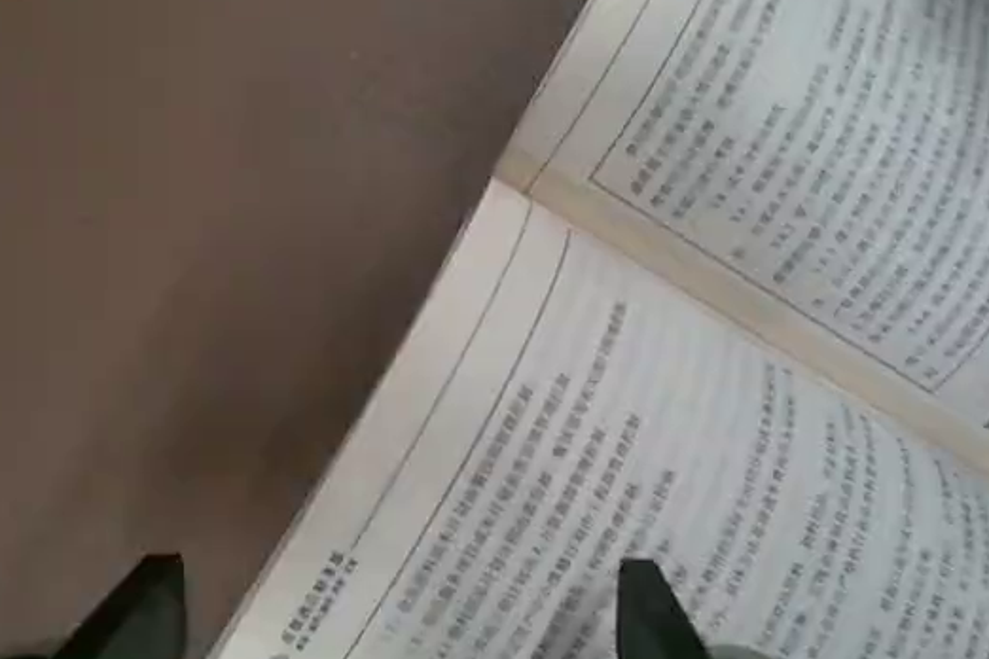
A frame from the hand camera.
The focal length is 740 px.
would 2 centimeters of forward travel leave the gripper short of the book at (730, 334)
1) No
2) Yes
2
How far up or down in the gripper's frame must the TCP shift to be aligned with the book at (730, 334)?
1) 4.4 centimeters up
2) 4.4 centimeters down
1
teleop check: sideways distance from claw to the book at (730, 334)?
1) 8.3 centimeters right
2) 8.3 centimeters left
1
